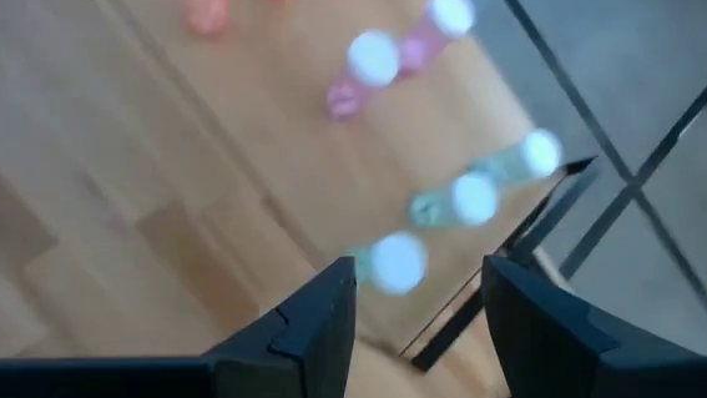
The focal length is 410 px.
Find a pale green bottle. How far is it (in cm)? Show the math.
Location: (392, 263)
Opposite edges: (381, 238), (402, 293)
Apparent size = √((402 - 381)² + (293 - 238)²) = 59 px
Physical size ≈ 2.8 cm
Depth = focal length · physical size / apparent size = 410 · 2.8 / 59 = 19.5 cm
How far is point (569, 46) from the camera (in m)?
1.787
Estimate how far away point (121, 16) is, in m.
0.347
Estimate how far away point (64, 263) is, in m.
0.307
